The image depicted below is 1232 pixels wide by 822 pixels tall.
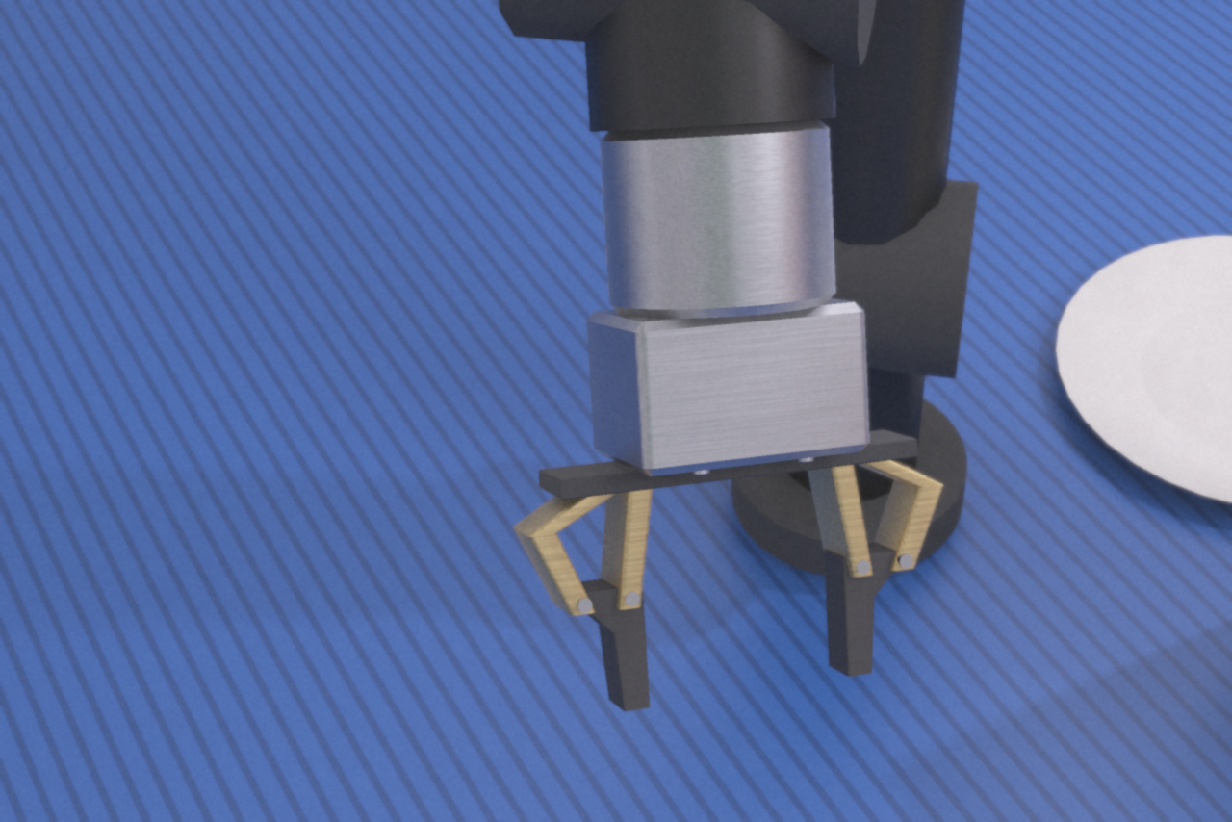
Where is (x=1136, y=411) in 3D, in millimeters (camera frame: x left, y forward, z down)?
(-294, 1156, 0)

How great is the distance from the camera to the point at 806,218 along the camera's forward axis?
596 mm

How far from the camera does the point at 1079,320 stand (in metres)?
1.21

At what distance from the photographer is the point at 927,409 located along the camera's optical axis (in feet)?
3.70

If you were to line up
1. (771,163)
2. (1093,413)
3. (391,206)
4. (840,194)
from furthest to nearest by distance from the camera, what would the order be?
(391,206) > (1093,413) > (840,194) > (771,163)

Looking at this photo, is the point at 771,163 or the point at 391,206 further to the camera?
the point at 391,206

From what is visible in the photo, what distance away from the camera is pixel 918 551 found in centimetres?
64.6

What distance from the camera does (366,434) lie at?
1177 mm

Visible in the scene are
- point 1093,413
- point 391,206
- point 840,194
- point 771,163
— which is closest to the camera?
point 771,163

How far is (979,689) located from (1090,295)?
0.982 ft

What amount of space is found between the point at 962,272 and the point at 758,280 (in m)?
0.39

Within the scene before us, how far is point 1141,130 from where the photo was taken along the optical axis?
4.464 ft

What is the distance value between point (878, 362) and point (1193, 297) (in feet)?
1.06

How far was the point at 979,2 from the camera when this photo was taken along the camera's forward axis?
4.846 ft

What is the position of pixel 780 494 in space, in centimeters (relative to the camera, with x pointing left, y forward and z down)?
(-8.7, 108.4, 4.4)

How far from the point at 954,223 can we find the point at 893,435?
34.3 centimetres

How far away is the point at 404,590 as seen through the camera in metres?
1.09

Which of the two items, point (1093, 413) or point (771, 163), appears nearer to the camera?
point (771, 163)

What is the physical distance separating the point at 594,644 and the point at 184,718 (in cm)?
21.1

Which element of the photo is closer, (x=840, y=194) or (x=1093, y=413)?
(x=840, y=194)

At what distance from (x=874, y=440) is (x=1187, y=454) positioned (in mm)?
542

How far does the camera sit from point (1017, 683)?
1032 mm

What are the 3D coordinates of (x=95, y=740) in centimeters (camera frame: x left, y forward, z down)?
(26.0, 102.6, 16.5)
